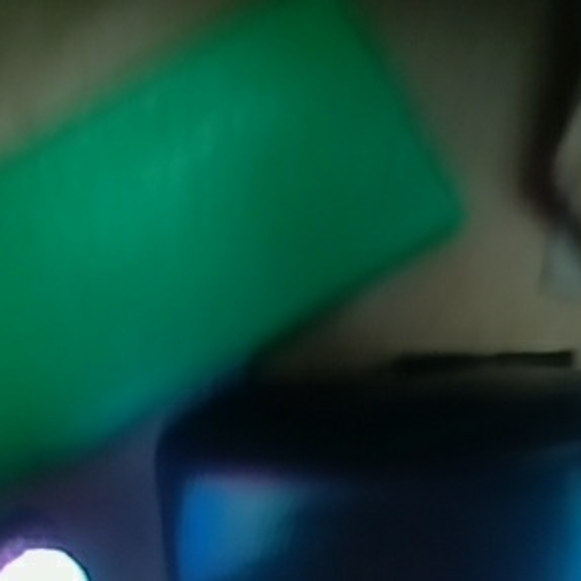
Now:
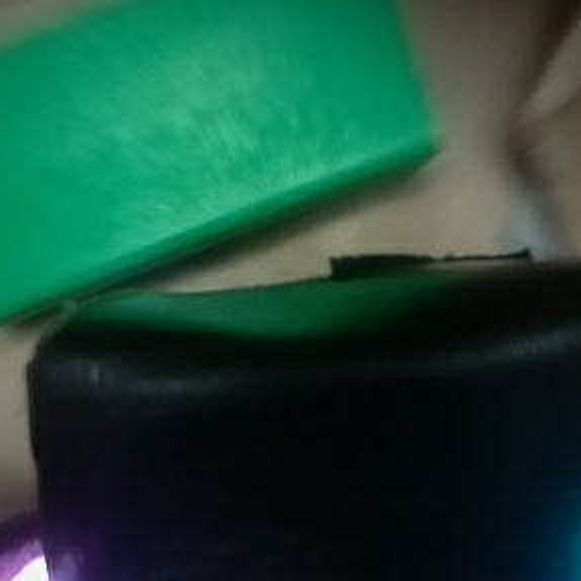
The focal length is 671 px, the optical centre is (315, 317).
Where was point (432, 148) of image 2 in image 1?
[457, 217]
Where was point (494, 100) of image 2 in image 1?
[511, 132]
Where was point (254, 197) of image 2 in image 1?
[265, 310]
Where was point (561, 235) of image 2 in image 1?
out of view
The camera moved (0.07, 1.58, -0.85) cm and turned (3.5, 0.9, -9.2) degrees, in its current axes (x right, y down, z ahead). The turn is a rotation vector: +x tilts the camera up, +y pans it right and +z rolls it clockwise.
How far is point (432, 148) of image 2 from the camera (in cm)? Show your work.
Match in image 1: (457, 217)
Lens distortion: small
Corrected for the turn = (457, 217) rotated by (-3.5, -0.9, 9.2) degrees = (456, 282)
Shift in y = 282 - 148 = 134 px
Pixels from centre = 282 - 317 = -35 px
Depth = (focal length · move down - pixels from centre · move ahead) / shift = (671 · 1.58 - (-35) · (-0.85)) / 134 = (1060.18 - 29.75) / 134 = 1030.43 / 134 = 7.7 cm
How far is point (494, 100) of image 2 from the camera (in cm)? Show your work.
Match in image 1: (511, 132)
Lens distortion: small
Corrected for the turn = (511, 132) rotated by (-3.5, -0.9, 9.2) degrees = (520, 208)
Shift in y = 208 - 100 = 108 px
Pixels from centre = 208 - 317 = -109 px
Depth = (focal length · move down - pixels from centre · move ahead) / shift = (671 · 1.58 - (-109) · (-0.85)) / 108 = (1060.18 - 92.65) / 108 = 967.53 / 108 = 9.0 cm
